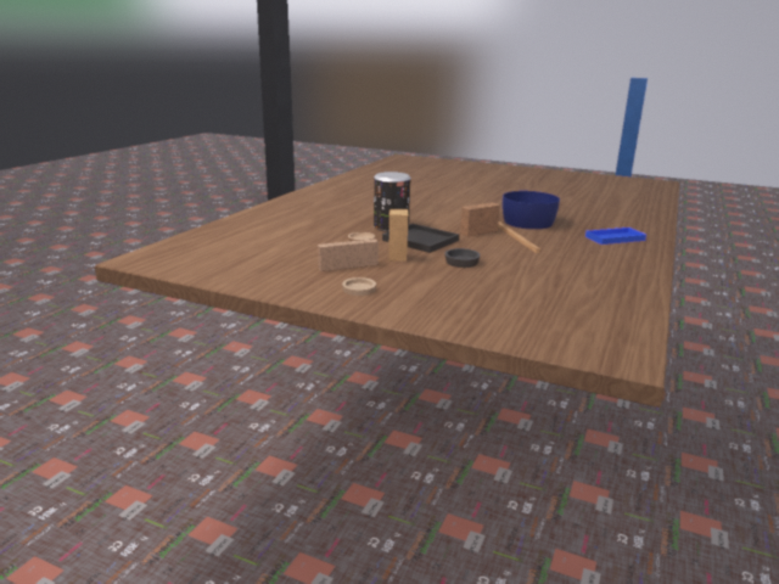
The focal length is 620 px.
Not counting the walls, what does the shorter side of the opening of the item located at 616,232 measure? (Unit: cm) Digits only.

5.1

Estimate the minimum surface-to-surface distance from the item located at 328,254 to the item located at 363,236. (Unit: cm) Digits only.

10.5

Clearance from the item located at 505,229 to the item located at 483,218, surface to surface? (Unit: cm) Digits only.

1.4

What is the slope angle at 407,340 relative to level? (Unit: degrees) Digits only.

89

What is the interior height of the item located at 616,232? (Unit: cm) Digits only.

1.1

